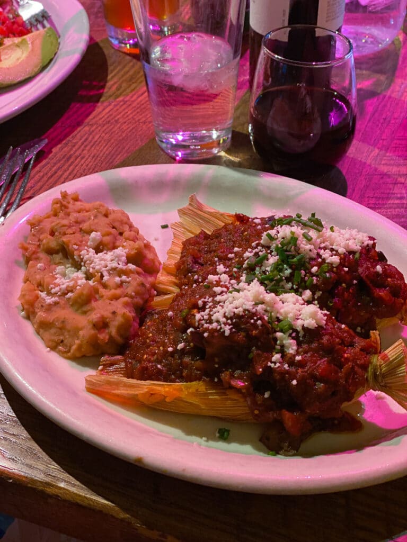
**For this image, is point 23,174 less than 1300 mm away from the camera?**
Yes.

**Looking from the camera, how much further away is the dark wine liquid at 301,125 than point 396,289? Measure in millimeters.**
110

**Ranking point 406,150 and point 206,207 by distance from the camera, which comes out farther?**
point 406,150

**Quick check: how far is the wine glass at 303,97 from the refried bean at 86,276? Measure in millimeters.**
225

**Need depth of the refried bean at 86,276 from the camera. Measure in millimeters.**
544

**The wine glass at 303,97 — depth? Measure in millimeters.**
618

